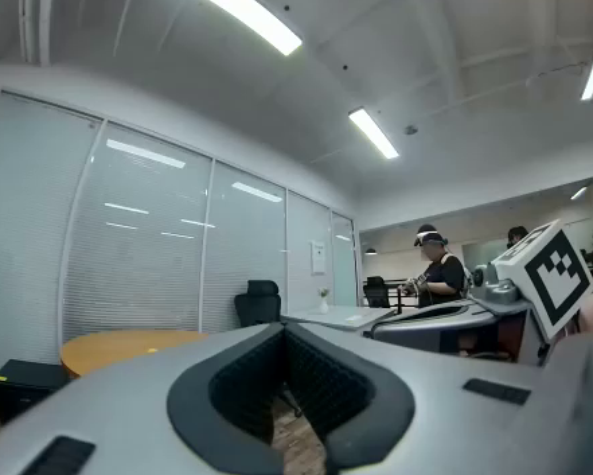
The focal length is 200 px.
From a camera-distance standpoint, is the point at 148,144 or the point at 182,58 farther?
the point at 182,58

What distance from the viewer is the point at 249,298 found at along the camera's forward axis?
1882 millimetres

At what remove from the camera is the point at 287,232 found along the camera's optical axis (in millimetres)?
2549

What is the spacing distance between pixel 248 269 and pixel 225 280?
0.28m

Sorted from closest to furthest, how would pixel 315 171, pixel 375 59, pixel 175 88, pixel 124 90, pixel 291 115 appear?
pixel 124 90 → pixel 175 88 → pixel 375 59 → pixel 291 115 → pixel 315 171

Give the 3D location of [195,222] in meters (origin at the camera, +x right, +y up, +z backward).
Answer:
(-0.900, 0.127, -1.684)

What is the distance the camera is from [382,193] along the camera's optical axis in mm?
3958

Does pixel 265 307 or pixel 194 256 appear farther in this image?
pixel 265 307

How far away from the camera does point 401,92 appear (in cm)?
237.8

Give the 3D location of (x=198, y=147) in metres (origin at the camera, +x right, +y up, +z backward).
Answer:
(-0.978, 0.902, -1.785)

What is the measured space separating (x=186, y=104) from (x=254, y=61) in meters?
1.06

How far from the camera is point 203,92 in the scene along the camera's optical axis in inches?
73.92

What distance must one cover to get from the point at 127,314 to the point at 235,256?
1077mm

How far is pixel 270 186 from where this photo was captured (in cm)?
246.1

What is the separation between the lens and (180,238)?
1565 millimetres

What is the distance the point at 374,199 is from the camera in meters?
4.04

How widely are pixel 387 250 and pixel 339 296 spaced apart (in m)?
3.10

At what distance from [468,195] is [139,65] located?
4914 mm

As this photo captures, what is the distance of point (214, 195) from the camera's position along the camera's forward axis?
185.8 centimetres

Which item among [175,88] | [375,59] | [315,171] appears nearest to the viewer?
[175,88]

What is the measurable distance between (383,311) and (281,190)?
191.2cm

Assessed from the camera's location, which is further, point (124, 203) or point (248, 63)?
point (248, 63)

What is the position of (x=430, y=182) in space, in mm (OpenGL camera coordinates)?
(2532, 1003, -3376)
